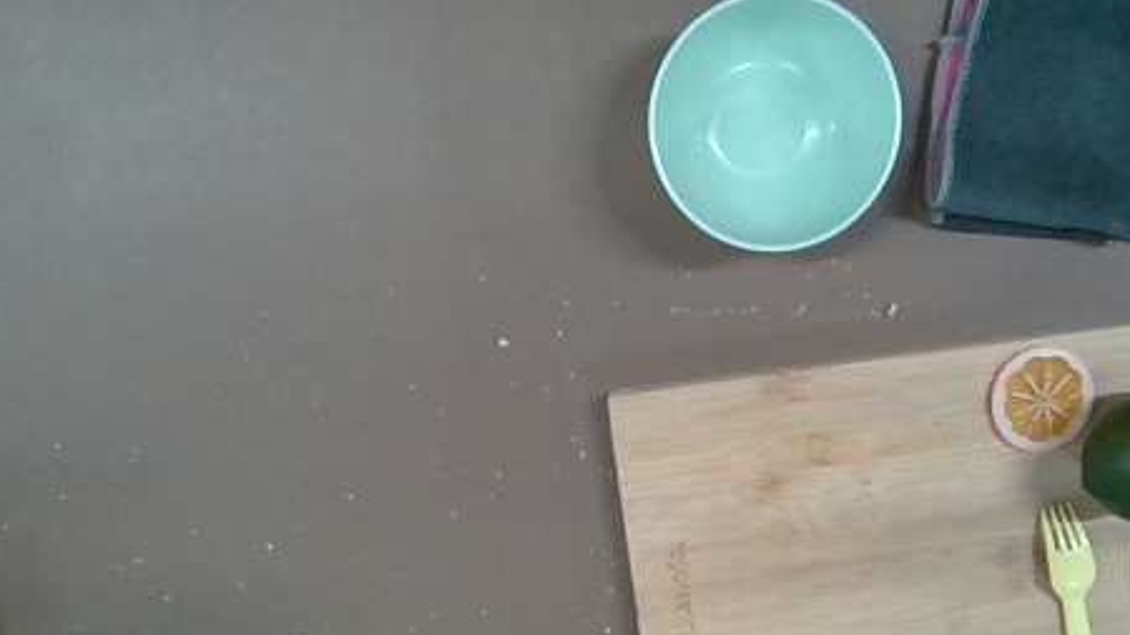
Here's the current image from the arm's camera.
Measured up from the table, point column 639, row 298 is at 0.0 cm.
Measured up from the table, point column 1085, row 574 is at 2.3 cm.
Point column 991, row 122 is 1.8 cm above the table.
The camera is 52.3 cm above the table.
